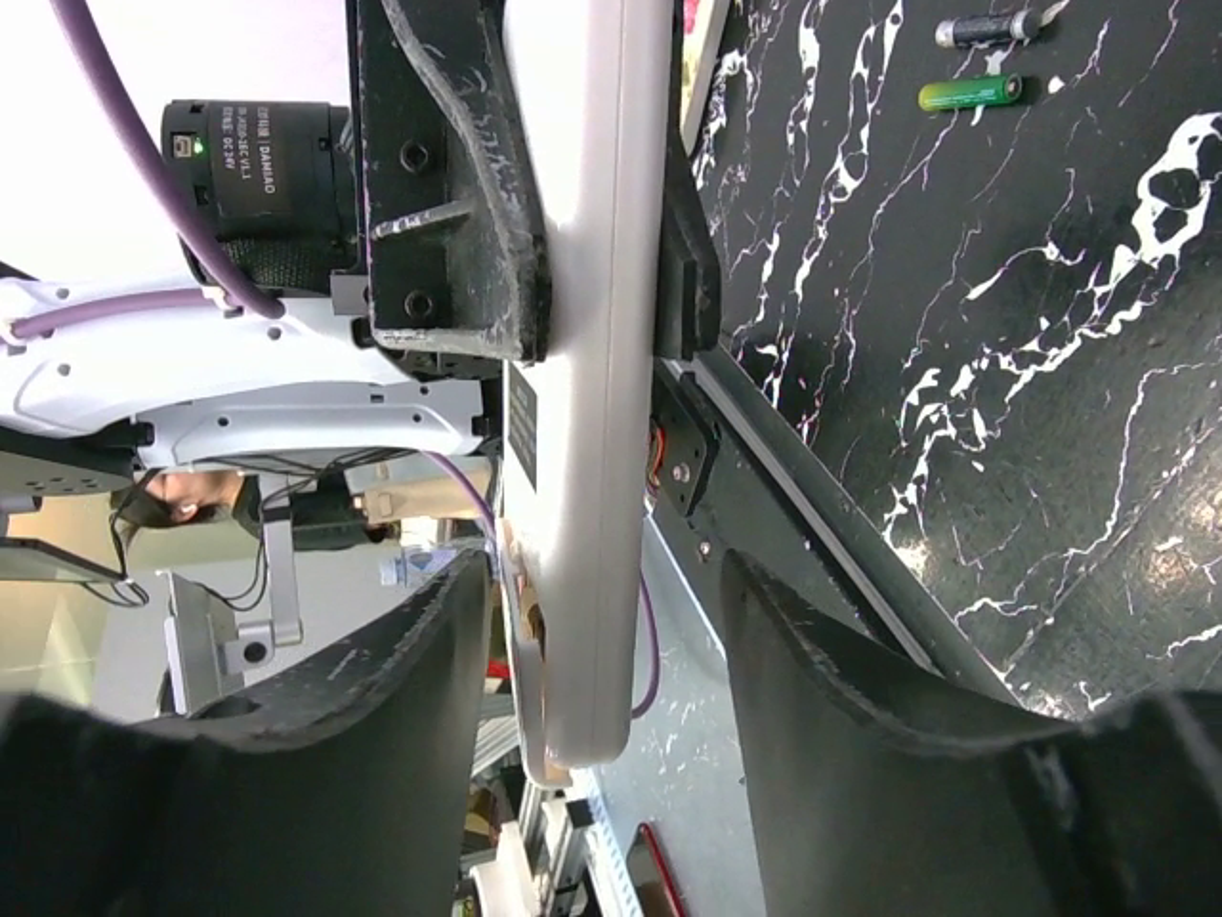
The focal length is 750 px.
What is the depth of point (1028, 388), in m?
0.282
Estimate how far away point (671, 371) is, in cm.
55.3
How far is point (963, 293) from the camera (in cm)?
30.6
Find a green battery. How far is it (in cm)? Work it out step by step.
Location: (990, 90)
Edge pixels: (918, 98), (1023, 88)
Apparent size = sqrt((1023 - 918)^2 + (98 - 88)^2) = 105 px
True size ≈ 4.2 cm
Distance = focal length * true size / apparent size = 750 * 4.2 / 105 = 30.0 cm
